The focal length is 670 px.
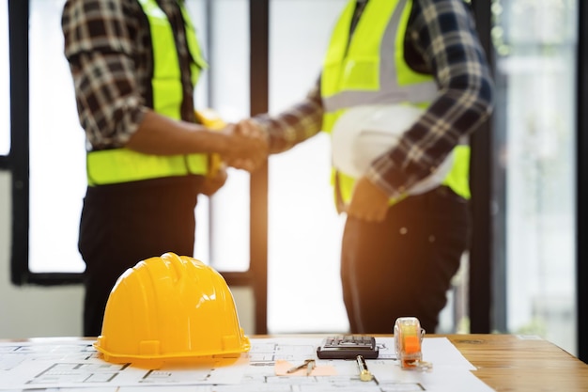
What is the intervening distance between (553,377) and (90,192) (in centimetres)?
138

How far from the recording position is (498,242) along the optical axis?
321 centimetres

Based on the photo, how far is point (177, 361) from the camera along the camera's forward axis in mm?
1101

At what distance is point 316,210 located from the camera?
280cm

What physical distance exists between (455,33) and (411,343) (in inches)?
40.2

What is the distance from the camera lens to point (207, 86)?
2816 millimetres

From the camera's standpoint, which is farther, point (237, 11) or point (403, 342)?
point (237, 11)

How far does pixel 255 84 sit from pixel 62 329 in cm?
124

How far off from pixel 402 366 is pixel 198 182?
118 centimetres

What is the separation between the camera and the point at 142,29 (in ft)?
6.19

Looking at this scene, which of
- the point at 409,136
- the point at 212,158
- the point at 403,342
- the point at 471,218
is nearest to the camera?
the point at 403,342

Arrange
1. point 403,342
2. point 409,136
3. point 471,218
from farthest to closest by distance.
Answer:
point 471,218 > point 409,136 > point 403,342

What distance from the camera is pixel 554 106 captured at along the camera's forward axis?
3.26 m

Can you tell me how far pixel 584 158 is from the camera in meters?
2.80

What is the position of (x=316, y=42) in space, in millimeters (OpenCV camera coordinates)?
(92, -638, 2773)

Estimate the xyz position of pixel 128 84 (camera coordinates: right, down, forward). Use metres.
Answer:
(-0.45, -0.31, 1.82)

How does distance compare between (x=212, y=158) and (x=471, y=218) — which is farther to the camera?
(x=471, y=218)

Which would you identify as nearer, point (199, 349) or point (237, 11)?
point (199, 349)

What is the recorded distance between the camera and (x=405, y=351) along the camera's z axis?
1049mm

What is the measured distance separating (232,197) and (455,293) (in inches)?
42.6

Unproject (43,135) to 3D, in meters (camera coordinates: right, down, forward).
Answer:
(-1.00, -0.24, 2.67)

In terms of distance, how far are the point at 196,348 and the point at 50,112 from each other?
1.87 meters

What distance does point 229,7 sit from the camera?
278 centimetres
